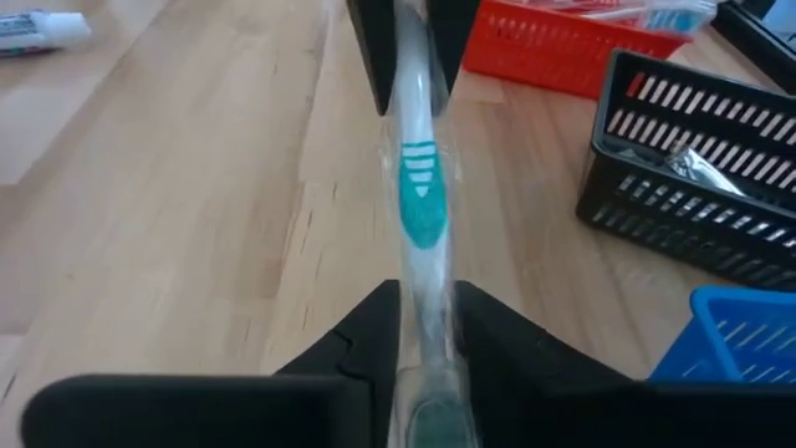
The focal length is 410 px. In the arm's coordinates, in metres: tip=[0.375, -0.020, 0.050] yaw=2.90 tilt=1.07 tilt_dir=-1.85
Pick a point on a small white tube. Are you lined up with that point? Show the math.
Small white tube: pixel (37, 31)
Going straight down, the gripper lands at: (434, 296)
Error right in the picture ≈ -0.242 m
Error up in the picture ≈ 0.208 m
Picture right, in the arm's axes = (cos(yaw), sin(yaw)) = (cos(2.90), sin(2.90)) = (-0.971, 0.239)
Picture up, in the arm's axes = (-sin(yaw), cos(yaw)) = (-0.239, -0.971)
Move = error right × picture right + error up × picture up = -0.242 × (-0.971, 0.239) + 0.208 × (-0.239, -0.971) = (0.185, -0.260) m
Goal = tip + move = (0.375, -0.020) + (0.185, -0.260) = (0.560, -0.280) m
Distance to move = √(0.185² + (-0.260)²) = 0.319 m
Lined up (within 0.02 m)? 0.319 ≥ 0.02, so no
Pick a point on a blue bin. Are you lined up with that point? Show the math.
Blue bin: pixel (748, 355)
Going straight down, the gripper lands at: (434, 296)
Error right in the picture ≈ 0.121 m
Error up in the picture ≈ 0.004 m
Picture right, in the arm's axes = (cos(yaw), sin(yaw)) = (cos(2.90), sin(2.90)) = (-0.971, 0.239)
Picture up, in the arm's axes = (-sin(yaw), cos(yaw)) = (-0.239, -0.971)
Move = error right × picture right + error up × picture up = 0.121 × (-0.971, 0.239) + 0.004 × (-0.239, -0.971) = (-0.118, 0.025) m
Goal = tip + move = (0.375, -0.020) + (-0.118, 0.025) = (0.257, 0.005) m
Distance to move = √((-0.118)² + 0.025²) = 0.121 m
Lined up (within 0.02 m)? 0.121 ≥ 0.02, so no
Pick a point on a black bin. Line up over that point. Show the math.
Black bin: pixel (669, 105)
Going straight down, the gripper lands at: (434, 296)
Error right in the picture ≈ 0.157 m
Error up in the picture ≈ 0.158 m
Picture right, in the arm's axes = (cos(yaw), sin(yaw)) = (cos(2.90), sin(2.90)) = (-0.971, 0.239)
Picture up, in the arm's axes = (-sin(yaw), cos(yaw)) = (-0.239, -0.971)
Move = error right × picture right + error up × picture up = 0.157 × (-0.971, 0.239) + 0.158 × (-0.239, -0.971) = (-0.190, -0.116) m
Goal = tip + move = (0.375, -0.020) + (-0.190, -0.116) = (0.185, -0.136) m
Distance to move = √((-0.190)² + (-0.116)²) = 0.223 m
Lined up before the move (within 0.02 m)? 0.223 ≥ 0.02, so no
